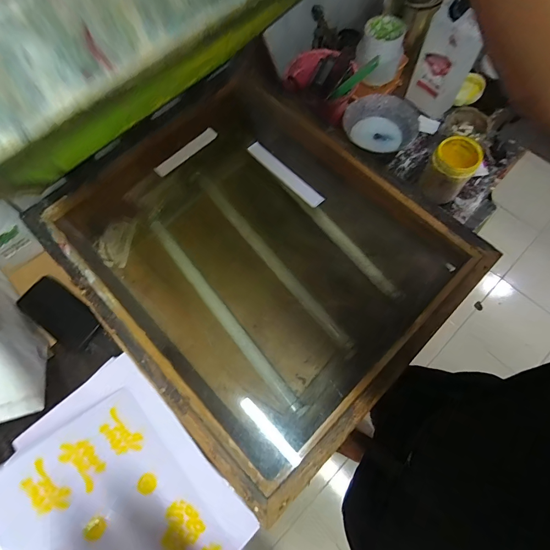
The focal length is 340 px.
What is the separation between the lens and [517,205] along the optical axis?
4.792 ft

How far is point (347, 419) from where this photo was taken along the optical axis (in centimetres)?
44.3

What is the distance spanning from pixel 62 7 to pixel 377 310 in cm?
60.1

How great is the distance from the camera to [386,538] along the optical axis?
1.263 ft

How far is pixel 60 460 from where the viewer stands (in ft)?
1.589

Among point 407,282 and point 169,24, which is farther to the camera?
point 407,282

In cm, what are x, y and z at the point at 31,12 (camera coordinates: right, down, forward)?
(-9.2, -9.9, 12.9)

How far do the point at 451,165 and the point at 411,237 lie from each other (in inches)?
5.88

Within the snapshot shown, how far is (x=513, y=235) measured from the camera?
62.36 inches

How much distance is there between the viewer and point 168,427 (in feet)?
1.761

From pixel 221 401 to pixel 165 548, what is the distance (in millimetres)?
202

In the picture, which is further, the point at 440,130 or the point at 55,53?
the point at 440,130

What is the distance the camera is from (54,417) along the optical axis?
51.7cm

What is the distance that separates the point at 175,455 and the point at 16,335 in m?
0.332

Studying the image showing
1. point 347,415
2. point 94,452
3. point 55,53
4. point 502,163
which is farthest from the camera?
point 502,163

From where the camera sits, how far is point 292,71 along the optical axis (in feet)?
2.313

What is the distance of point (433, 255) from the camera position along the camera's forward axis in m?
0.621

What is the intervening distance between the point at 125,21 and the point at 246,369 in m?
0.511

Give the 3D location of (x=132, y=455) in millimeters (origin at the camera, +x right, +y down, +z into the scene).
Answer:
(-212, 269, 509)

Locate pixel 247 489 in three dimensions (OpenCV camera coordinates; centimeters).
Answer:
(-3.4, 26.6, 42.4)

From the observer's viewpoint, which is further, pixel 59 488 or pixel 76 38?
pixel 59 488

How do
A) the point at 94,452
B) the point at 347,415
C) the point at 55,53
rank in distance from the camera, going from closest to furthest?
the point at 55,53
the point at 347,415
the point at 94,452

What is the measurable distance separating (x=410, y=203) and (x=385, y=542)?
46.0 cm
